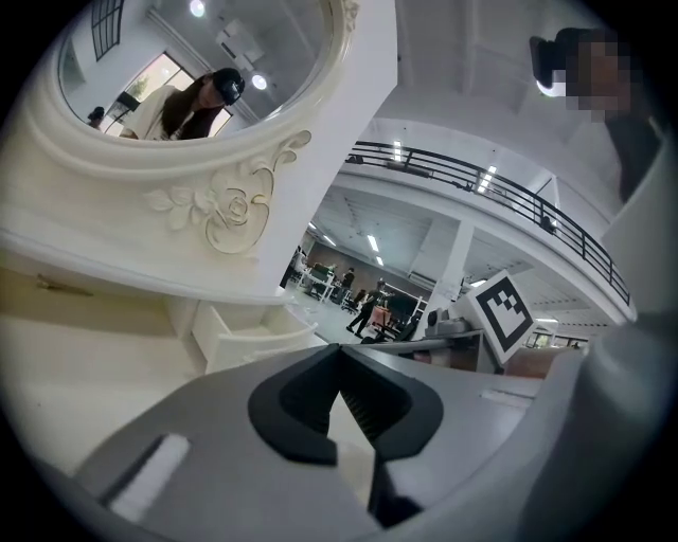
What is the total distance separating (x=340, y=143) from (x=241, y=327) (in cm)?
57.4

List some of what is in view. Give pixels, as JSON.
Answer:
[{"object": "open drawer", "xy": [251, 337]}]

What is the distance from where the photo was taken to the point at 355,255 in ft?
16.366

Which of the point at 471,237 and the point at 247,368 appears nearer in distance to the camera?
the point at 247,368

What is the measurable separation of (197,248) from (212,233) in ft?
0.115

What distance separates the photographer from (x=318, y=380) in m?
0.080

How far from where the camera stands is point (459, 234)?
1.824 m

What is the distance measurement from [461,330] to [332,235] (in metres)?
4.959

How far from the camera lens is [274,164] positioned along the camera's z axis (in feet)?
0.890

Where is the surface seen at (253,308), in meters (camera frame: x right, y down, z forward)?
(-0.133, 0.064, 0.234)

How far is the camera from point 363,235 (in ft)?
14.133

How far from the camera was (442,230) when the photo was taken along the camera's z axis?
7.819 ft

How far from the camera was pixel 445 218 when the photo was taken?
2027 mm

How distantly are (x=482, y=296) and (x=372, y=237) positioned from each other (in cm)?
412.1

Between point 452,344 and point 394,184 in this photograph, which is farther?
point 394,184

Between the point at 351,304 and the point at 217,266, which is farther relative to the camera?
the point at 351,304

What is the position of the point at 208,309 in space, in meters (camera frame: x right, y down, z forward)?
(-0.150, 0.047, 0.153)

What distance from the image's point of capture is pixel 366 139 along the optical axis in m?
3.749
